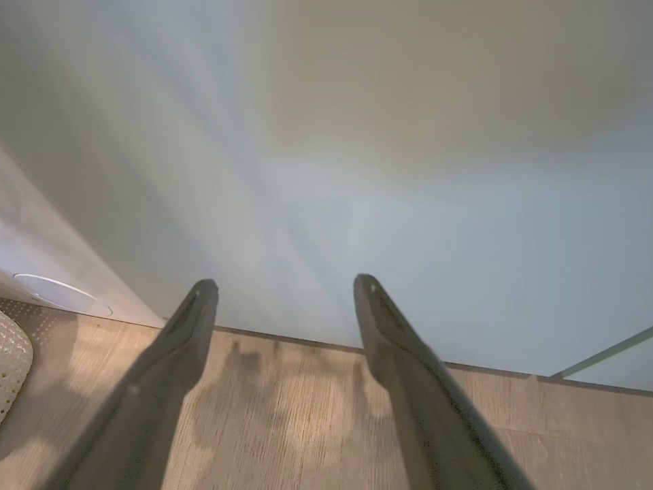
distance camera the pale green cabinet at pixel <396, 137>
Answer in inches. about 5.4 inches
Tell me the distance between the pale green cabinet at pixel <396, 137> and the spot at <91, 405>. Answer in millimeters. about 483 millimeters
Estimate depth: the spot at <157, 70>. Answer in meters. about 0.120 meters
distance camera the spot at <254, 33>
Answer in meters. about 0.107 meters
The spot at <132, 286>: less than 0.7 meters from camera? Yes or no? yes
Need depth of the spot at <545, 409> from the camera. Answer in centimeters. about 40.5 centimeters
